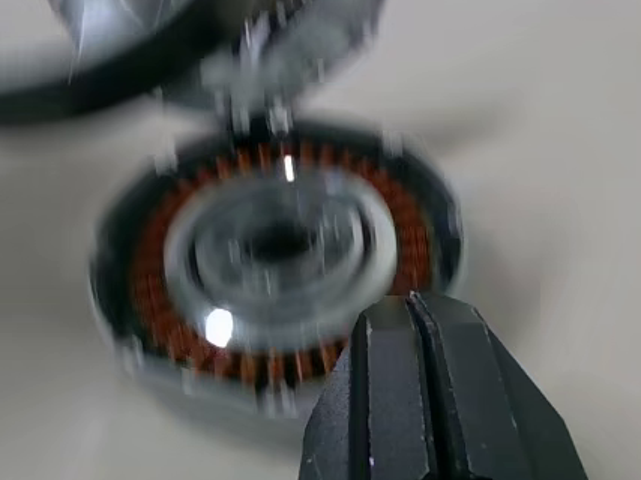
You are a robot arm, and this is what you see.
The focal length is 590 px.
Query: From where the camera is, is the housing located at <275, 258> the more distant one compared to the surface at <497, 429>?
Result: yes
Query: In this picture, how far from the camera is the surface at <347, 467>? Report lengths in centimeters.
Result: Close to 6.2 cm.
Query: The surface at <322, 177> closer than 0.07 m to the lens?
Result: no
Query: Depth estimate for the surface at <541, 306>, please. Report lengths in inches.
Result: It's roughly 6.3 in from the lens.
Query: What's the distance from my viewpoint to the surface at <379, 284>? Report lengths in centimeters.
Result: It's about 13.9 cm away.
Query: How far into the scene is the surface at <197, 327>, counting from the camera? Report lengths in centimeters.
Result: Roughly 13.6 cm from the viewpoint.
